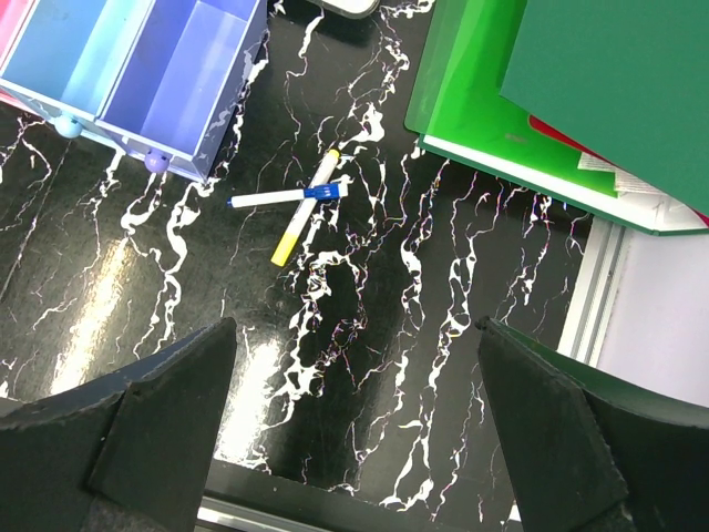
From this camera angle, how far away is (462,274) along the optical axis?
1.440 feet

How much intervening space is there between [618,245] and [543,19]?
10.84 inches

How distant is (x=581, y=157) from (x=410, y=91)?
7.51 inches

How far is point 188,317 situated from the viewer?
39.7 centimetres

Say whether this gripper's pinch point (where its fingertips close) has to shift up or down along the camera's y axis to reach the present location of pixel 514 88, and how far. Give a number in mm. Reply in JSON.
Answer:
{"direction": "up", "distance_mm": 154}

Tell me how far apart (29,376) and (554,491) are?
0.436 metres

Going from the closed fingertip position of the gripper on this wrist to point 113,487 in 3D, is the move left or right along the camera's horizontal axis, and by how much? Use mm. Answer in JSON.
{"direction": "left", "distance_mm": 42}

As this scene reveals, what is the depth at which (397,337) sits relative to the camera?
425 mm

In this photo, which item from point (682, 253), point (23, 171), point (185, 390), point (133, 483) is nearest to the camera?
point (133, 483)

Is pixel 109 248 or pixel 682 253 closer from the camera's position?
pixel 109 248

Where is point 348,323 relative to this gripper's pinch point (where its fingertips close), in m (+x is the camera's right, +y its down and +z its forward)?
(-0.008, 0.031, 0.269)

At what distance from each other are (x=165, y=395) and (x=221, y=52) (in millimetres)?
404

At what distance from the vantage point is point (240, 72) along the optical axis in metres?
0.387

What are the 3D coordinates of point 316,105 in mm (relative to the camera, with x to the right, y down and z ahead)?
(-42, -163, 427)

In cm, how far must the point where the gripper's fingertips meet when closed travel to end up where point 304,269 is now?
27.2

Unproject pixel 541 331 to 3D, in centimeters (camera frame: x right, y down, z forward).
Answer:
(18.9, 6.3, 44.8)

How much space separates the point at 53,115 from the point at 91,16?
10.4 cm

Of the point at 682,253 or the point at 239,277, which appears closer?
the point at 239,277

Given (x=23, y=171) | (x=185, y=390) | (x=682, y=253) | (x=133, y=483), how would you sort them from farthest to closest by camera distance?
(x=682, y=253)
(x=23, y=171)
(x=185, y=390)
(x=133, y=483)

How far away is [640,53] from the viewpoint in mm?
360

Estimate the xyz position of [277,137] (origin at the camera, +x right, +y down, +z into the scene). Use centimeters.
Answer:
(-7.9, -12.8, 42.0)

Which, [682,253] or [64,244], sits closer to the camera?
[64,244]

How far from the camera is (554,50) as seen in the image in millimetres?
329

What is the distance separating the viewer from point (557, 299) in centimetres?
45.3

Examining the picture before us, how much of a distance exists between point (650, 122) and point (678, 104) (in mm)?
39

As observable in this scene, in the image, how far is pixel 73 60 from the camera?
1.261 ft

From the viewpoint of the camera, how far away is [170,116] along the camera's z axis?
0.401 m
